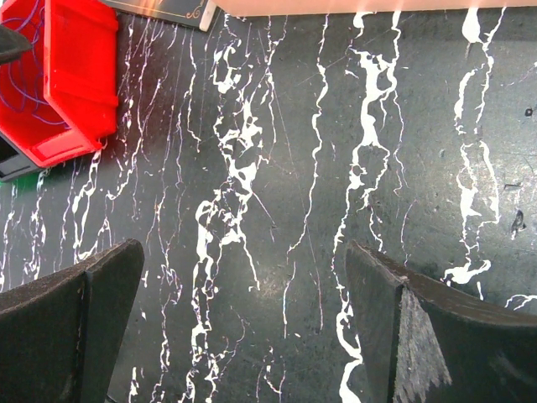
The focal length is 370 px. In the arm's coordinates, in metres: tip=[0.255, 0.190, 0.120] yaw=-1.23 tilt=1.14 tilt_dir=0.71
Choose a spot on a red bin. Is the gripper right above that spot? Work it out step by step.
Red bin: at (55, 87)
Spot straight below the gripper: (347, 250)
Offset right in the picture ~ -0.244 m
Offset up in the picture ~ 0.151 m
Picture right, in the arm's axes = (cos(yaw), sin(yaw)) = (cos(-1.23), sin(-1.23)) = (0.334, -0.942)
Picture up, in the arm's axes = (-sin(yaw), cos(yaw)) = (0.942, 0.334)
Move = offset right * picture right + offset up * picture up = -0.244 * (0.334, -0.942) + 0.151 * (0.942, 0.334) = (0.061, 0.280) m
New position = tip + move = (0.255, 0.190) + (0.061, 0.280) = (0.316, 0.470) m
Distance to move = sqrt(0.061**2 + 0.280**2) = 0.287 m
Lined up (within 0.02 m)? 0.287 >= 0.02, so no
